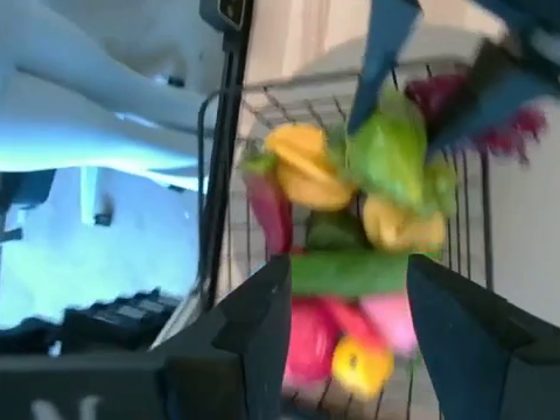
Checking: how far is the spot at (x=196, y=305) from the spot at (x=68, y=344)? [m] Digits only.
Answer:
0.184
Relative to the spot at (x=512, y=231), how far back does the spot at (x=68, y=344) sit? [m] Digits only.
Answer:
0.161
how far is the spot at (x=512, y=231) from the spot at (x=312, y=396) in real life
[m] Digits only.
Answer:
0.258
